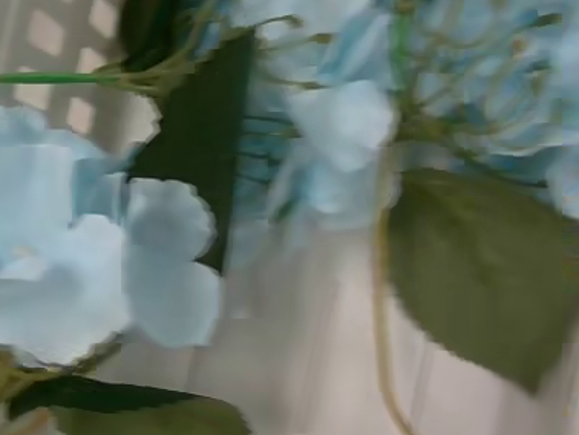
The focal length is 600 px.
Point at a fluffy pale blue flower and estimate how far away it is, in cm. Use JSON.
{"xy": [167, 294], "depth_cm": 18.7}
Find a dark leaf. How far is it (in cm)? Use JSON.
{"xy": [500, 278], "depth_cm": 26.3}
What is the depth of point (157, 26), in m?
0.29
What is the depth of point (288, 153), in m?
0.24
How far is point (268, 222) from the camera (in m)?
0.26
